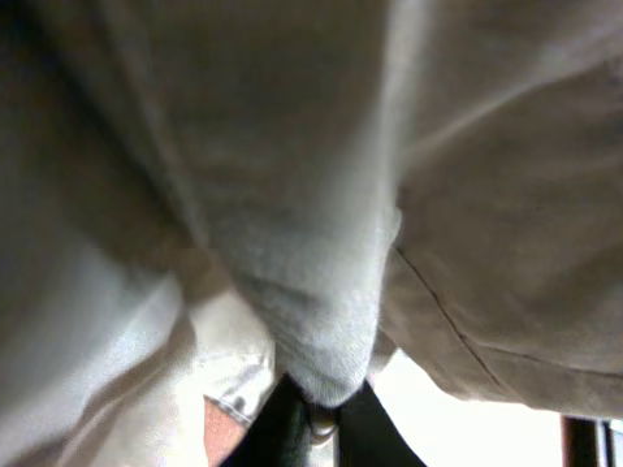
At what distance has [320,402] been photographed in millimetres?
73

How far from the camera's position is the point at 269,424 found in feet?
0.215

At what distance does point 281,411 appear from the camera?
7.0cm

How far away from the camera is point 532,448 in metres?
0.277
